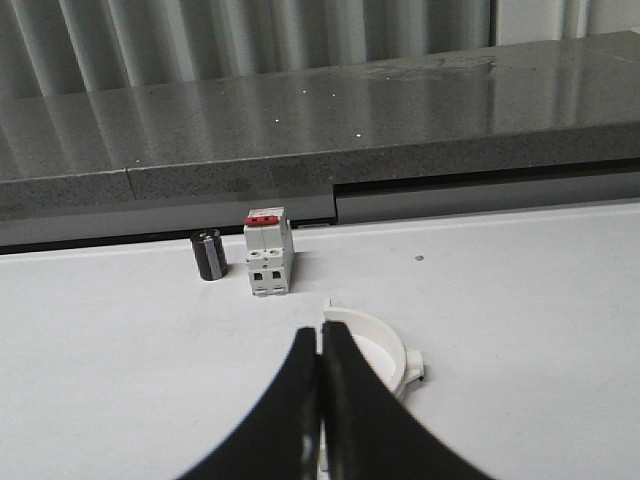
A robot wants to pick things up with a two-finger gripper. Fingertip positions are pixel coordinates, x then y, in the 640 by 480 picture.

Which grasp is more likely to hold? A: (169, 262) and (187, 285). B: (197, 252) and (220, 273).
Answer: B

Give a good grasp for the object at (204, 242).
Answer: [[186, 267], [235, 255]]

